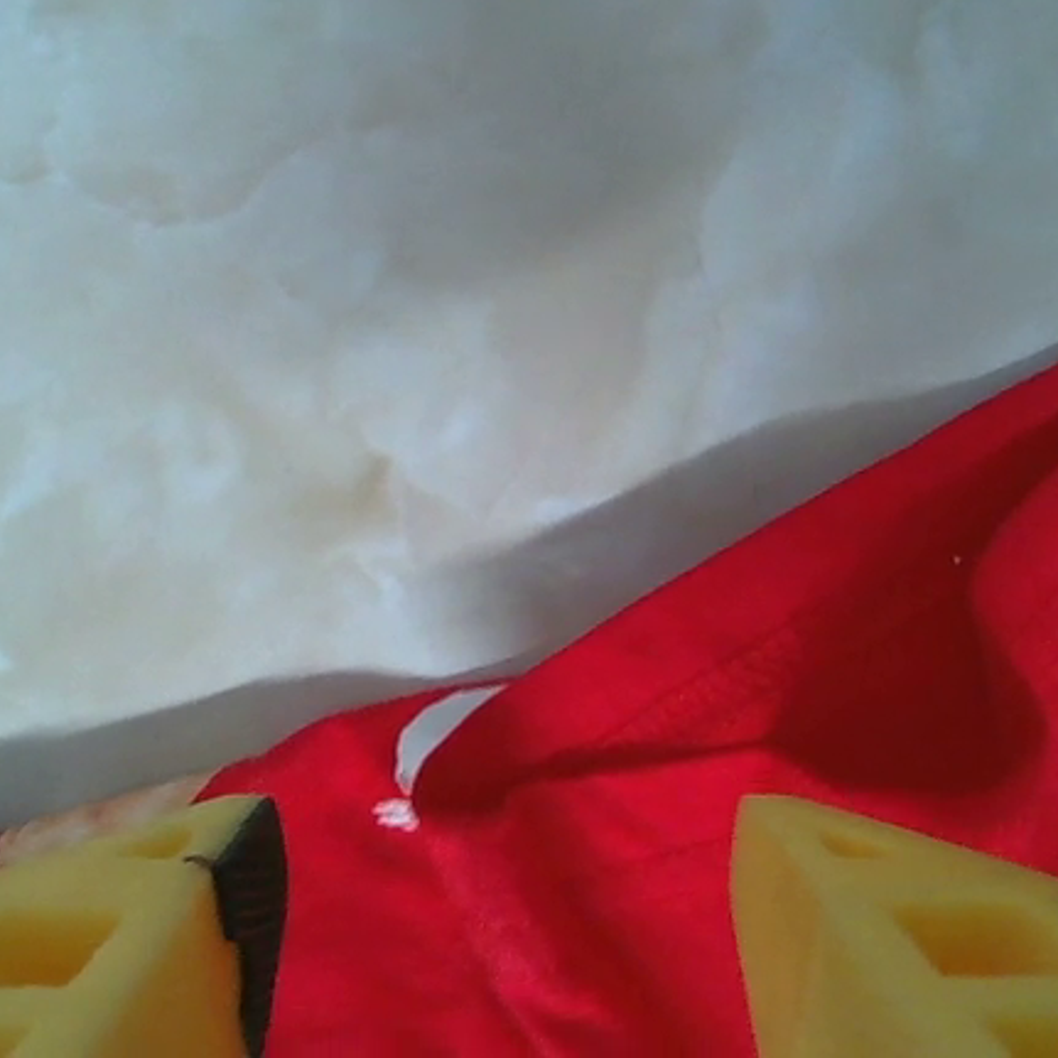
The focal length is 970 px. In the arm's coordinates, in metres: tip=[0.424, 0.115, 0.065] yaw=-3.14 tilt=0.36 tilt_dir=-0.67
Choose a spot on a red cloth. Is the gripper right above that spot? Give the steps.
Red cloth: pixel (1005, 646)
Where the gripper would land: (601, 648)
Gap right in the picture ≈ 0.052 m
Gap up in the picture ≈ 0.006 m
Picture right, in the arm's axes = (cos(yaw), sin(yaw)) = (cos(-3.14), sin(-3.14)) = (-1.000, -0.002)
Picture up, in the arm's axes = (-sin(yaw), cos(yaw)) = (0.002, -1.000)
Move = gap right × picture right + gap up × picture up = 0.052 × (-1.000, -0.002) + 0.006 × (0.002, -1.000) = (-0.052, -0.006) m
Goal = tip + move = (0.424, 0.115) + (-0.052, -0.006) = (0.372, 0.109) m
Length of the move = √((-0.052)² + (-0.006)²) = 0.052 m
Lined up (within 0.02 m)? 0.052 ≥ 0.02, so no
